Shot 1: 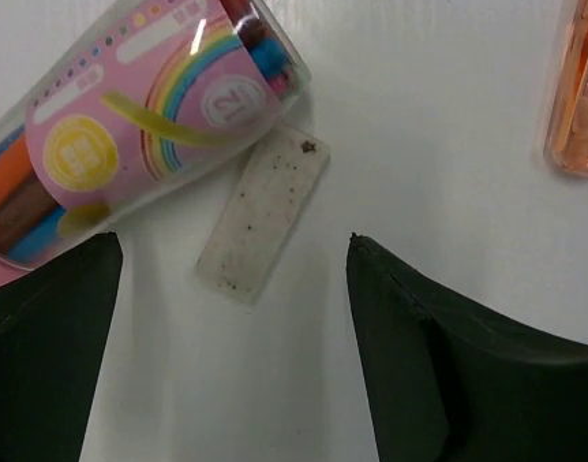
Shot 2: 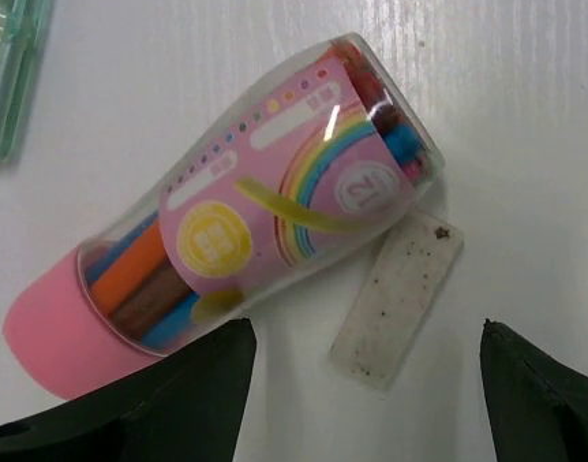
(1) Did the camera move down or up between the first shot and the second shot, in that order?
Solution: Up.
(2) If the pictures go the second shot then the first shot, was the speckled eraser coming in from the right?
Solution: Yes.
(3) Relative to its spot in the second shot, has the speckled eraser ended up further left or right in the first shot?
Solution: Left.
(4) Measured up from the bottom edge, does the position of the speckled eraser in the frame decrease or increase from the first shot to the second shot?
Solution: Decrease.
